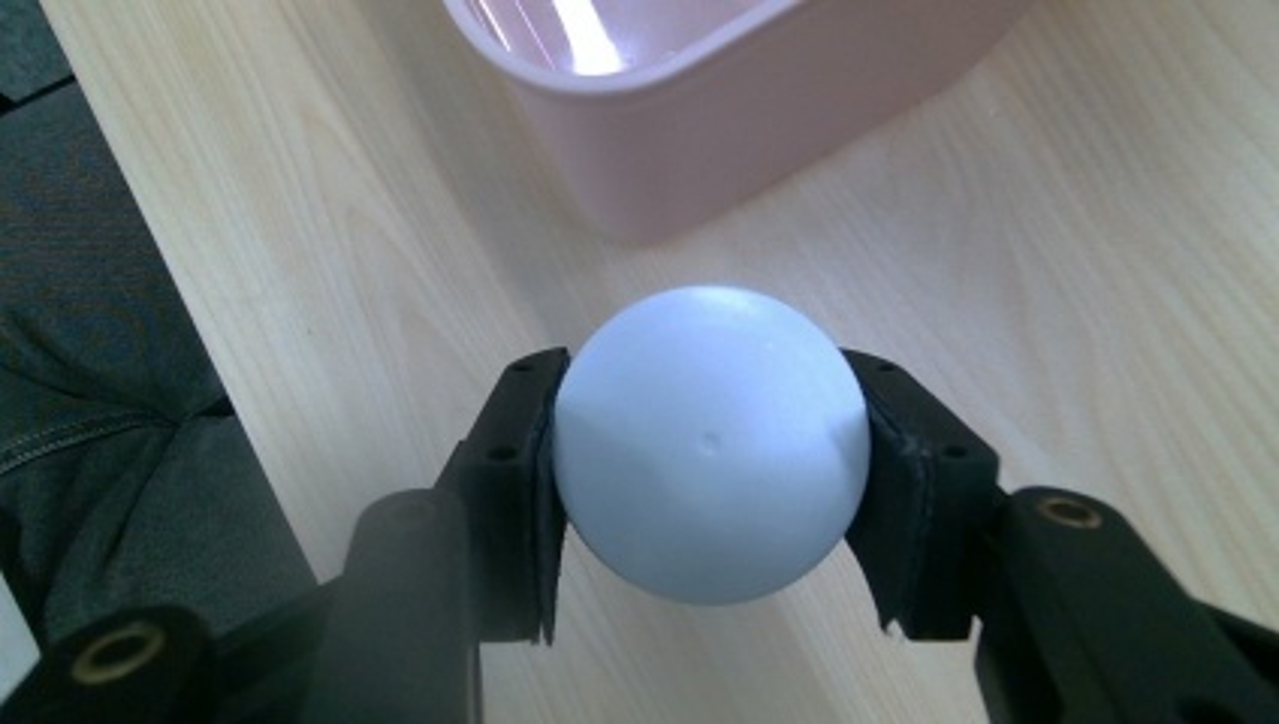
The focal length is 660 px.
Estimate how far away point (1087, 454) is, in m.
0.212
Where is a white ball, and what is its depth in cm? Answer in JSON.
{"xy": [713, 429], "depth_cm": 8.2}
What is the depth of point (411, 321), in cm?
23.0
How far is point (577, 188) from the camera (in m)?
0.219
